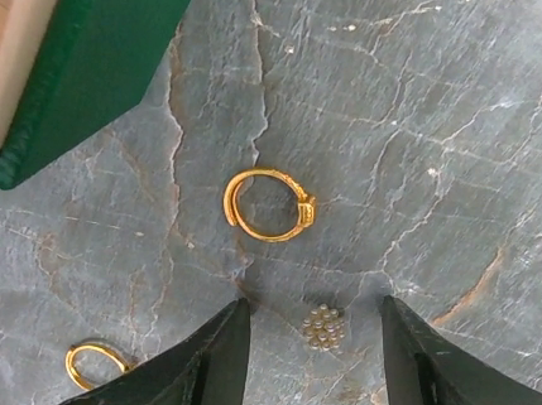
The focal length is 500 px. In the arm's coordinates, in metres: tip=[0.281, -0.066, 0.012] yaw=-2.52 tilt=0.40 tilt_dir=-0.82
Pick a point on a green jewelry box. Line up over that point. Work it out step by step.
Green jewelry box: pixel (5, 95)
Where the gripper would land: (315, 310)
Error right in the image ~ -0.034 m
Error up in the image ~ 0.075 m
Image right, in the arm's axes = (cos(yaw), sin(yaw)) = (cos(-2.52), sin(-2.52)) = (-0.813, -0.582)
Image up, in the arm's axes = (-sin(yaw), cos(yaw)) = (0.582, -0.813)
Move = error right * image right + error up * image up = -0.034 * (-0.813, -0.582) + 0.075 * (0.582, -0.813) = (0.071, -0.041) m
Target = tip + move = (0.281, -0.066) + (0.071, -0.041) = (0.352, -0.107) m
Distance to move = sqrt(0.071**2 + (-0.041)**2) = 0.082 m
Lined up to begin with (within 0.02 m)? 0.082 >= 0.02, so no
